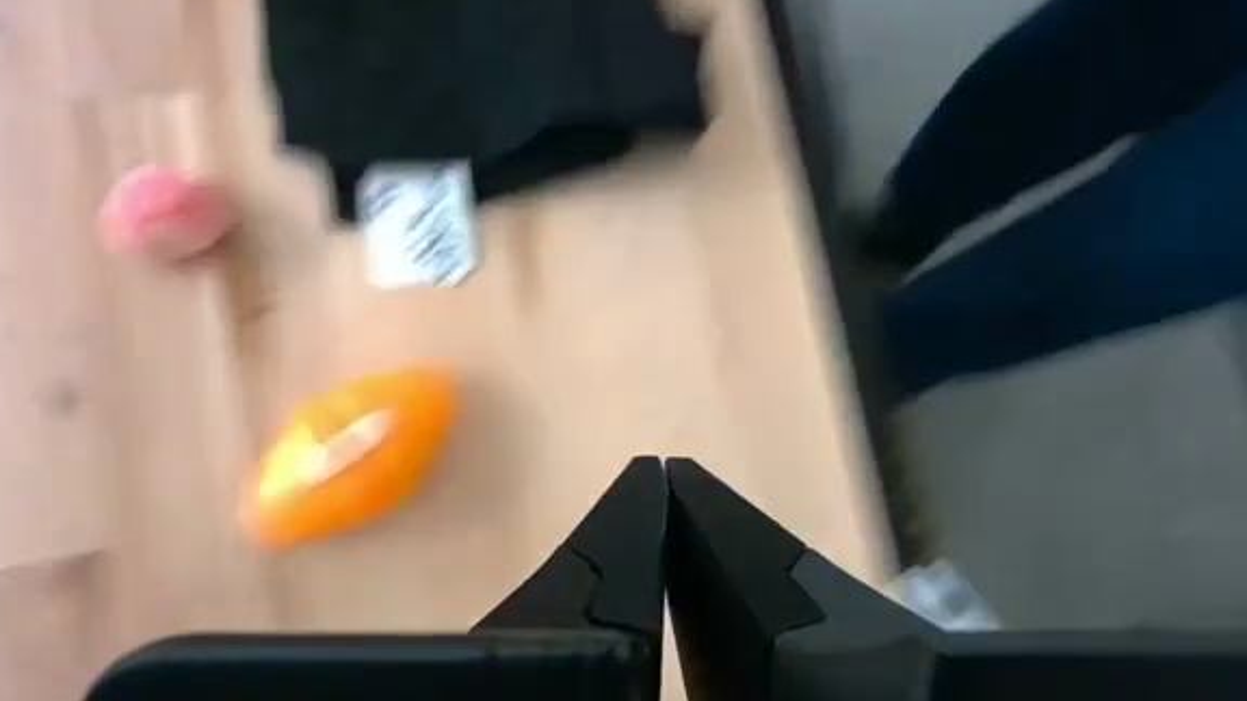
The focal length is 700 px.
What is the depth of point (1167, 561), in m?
1.101
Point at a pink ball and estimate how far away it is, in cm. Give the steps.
Pixel: (165, 215)
Opposite edges: (160, 259), (175, 171)
Apparent size = sqrt((175 - 160)**2 + (259 - 171)**2) = 89 px
Physical size ~ 2.8 cm
Distance from the camera = focal length * physical size / apparent size = 700 * 2.8 / 89 = 22.0 cm
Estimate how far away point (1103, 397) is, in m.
1.113
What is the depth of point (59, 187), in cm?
23.5
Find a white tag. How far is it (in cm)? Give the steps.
Pixel: (416, 202)
Opposite edges: (417, 165), (417, 284)
Apparent size = 284 - 165 = 119 px
Physical size ~ 4.4 cm
Distance from the camera = focal length * physical size / apparent size = 700 * 4.4 / 119 = 25.9 cm
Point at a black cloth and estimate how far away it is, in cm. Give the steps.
Pixel: (503, 72)
Opposite edges: (280, 97), (698, 97)
Apparent size = 698 - 280 = 418 px
Physical size ~ 15.3 cm
Distance from the camera = focal length * physical size / apparent size = 700 * 15.3 / 418 = 25.6 cm
